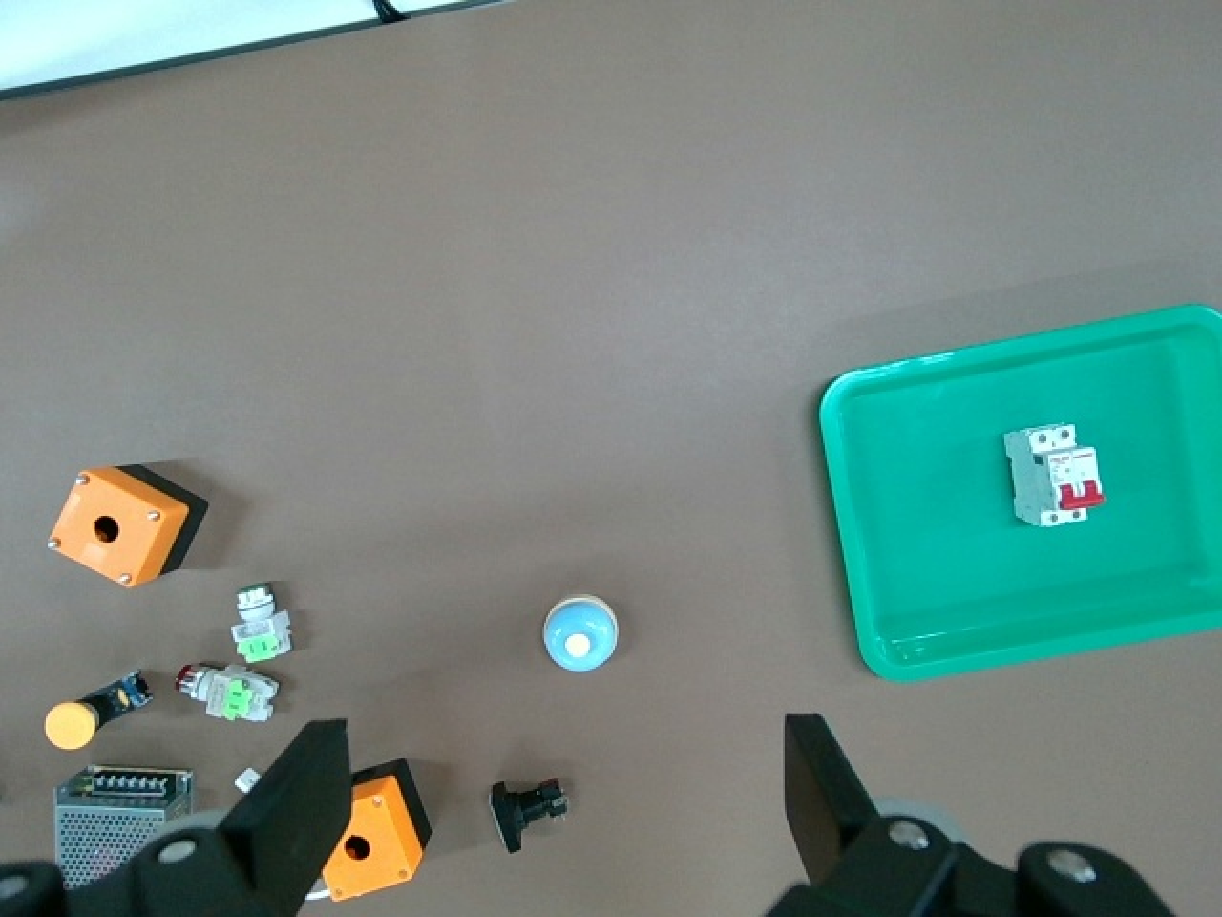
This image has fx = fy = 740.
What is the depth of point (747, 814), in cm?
65.8
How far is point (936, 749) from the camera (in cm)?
64.4
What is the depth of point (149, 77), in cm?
62.5
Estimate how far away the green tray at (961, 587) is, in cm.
61.4
